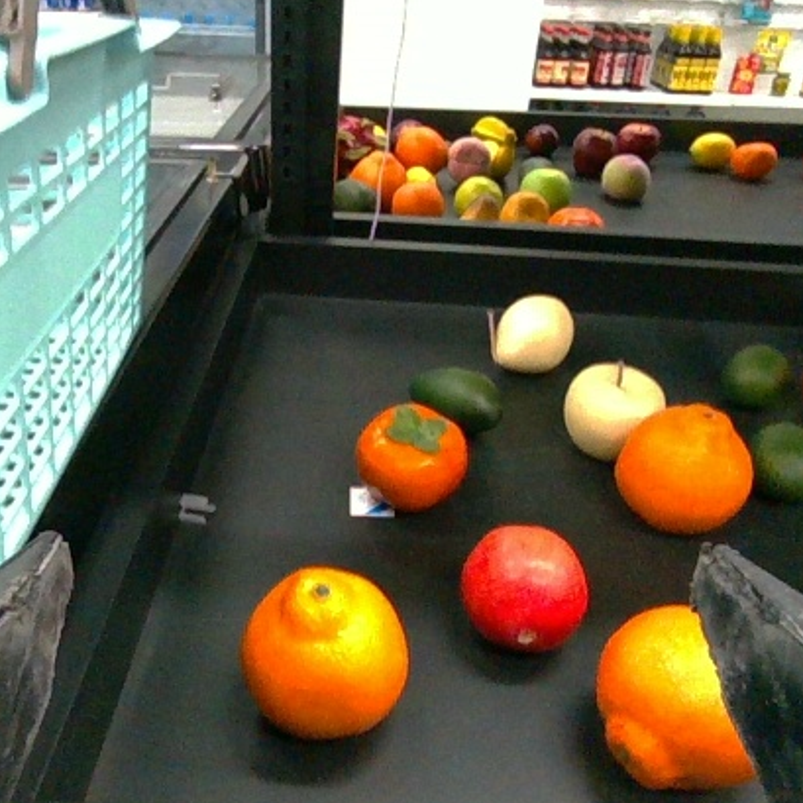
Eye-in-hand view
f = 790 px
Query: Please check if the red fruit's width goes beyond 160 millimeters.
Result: no
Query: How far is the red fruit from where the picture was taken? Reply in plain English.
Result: About 490 millimeters.
